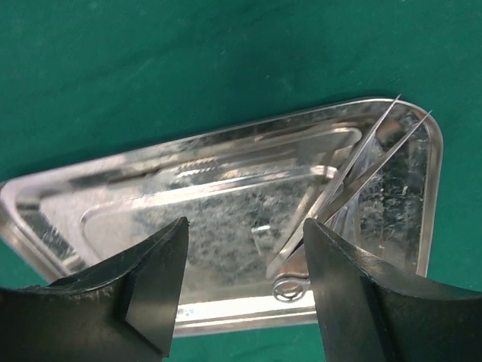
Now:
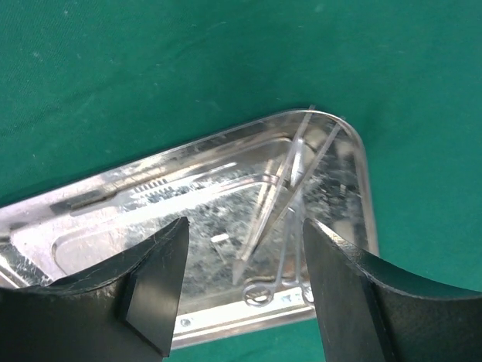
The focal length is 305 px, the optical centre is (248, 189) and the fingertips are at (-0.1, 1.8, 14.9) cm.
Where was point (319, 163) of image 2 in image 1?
[387, 160]
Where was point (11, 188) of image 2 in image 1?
[48, 153]
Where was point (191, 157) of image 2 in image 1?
[248, 139]
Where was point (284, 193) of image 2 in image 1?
[339, 189]
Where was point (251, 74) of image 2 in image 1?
[334, 51]
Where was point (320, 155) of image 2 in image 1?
[389, 151]
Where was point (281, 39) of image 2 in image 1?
[378, 13]
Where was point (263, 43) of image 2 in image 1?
[355, 15]
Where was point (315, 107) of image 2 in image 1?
[400, 97]
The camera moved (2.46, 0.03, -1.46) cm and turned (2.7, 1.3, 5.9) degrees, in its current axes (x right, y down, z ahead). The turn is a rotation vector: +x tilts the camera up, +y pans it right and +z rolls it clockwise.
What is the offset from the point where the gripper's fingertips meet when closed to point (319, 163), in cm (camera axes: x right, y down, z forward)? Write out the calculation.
In image 1: (387, 160)
Lens distortion: small
Corrected for the turn = (387, 160) rotated by (-2.7, -1.3, -5.9) degrees = (375, 161)
Shift in x = 375 - 319 = 56 px
Pixels from centre = 375 - 248 = 127 px
Depth = (focal length × move right - pixels from centre × move ahead) / shift = (305 × 2.46 - 127 × (-1.46)) / 56 = (750.3 - (-185.42)) / 56 = 935.72 / 56 = 16.7 cm
Right of the camera = (x - centre x) × depth / focal length = (319 - 248) × 16.7 / 305 = 3.9 cm
Down from the camera = (y - centre y) × depth / focal length = (163 - 189) × 16.7 / 305 = -1.4 cm
From the fingertips = (right, down, depth) - fingertips = (3.9, -1.4, 16.7) - (-0.1, 1.8, 14.9) = (4.0, -3.2, 1.8) cm
Between the fingers? no
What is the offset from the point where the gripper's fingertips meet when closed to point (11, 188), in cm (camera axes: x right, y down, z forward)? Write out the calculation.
In image 1: (48, 153)
Lens distortion: small
Corrected for the turn = (48, 153) rotated by (-2.7, -1.3, -5.9) degrees = (37, 188)
Shift in x = 37 - 11 = 26 px
Pixels from centre = 37 - 248 = -211 px
Depth = (focal length × move right - pixels from centre × move ahead) / shift = (305 × 2.46 - (-211) × (-1.46)) / 26 = (750.3 - 308.06) / 26 = 442.24 / 26 = 17.0 cm
Right of the camera ≈ -13.4 cm
Down from the camera ≈ -0.1 cm
From the fingertips = (right, down, depth) - fingertips = (-13.4, -0.1, 17.0) - (-0.1, 1.8, 14.9) = (-13.3, -1.9, 2.1) cm
Between the fingers? no
